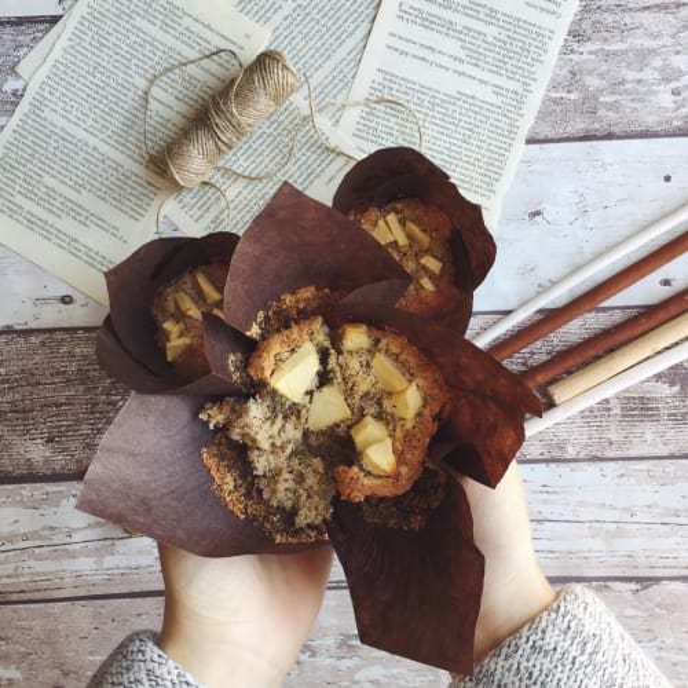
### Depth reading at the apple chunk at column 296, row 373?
That's 16.7 inches.

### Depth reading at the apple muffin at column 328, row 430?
That's 17.1 inches.

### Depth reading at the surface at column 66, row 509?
That's 22.4 inches.

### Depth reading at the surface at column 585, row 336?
That's 21.8 inches.

